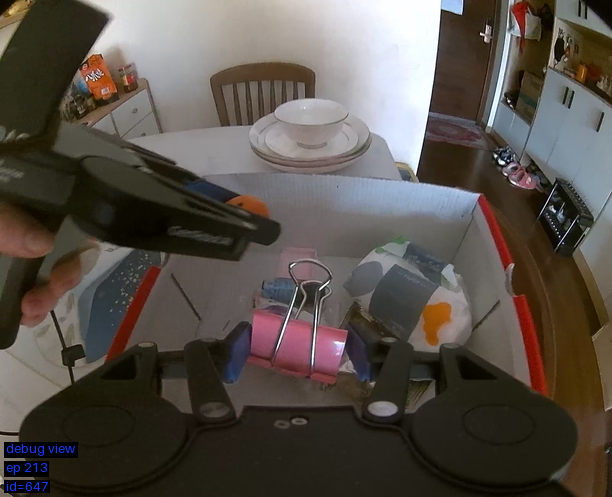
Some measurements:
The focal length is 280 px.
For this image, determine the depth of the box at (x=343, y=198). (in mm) 265
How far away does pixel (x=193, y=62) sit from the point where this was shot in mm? 963
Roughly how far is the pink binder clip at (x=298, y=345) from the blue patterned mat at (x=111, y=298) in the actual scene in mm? 300
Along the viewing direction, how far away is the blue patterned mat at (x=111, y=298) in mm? 306
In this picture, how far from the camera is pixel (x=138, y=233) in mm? 90
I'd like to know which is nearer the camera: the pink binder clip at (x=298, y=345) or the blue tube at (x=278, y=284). pink binder clip
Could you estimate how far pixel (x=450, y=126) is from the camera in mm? 2241
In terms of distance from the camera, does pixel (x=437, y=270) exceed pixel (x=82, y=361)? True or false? False
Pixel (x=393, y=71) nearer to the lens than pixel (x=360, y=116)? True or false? True
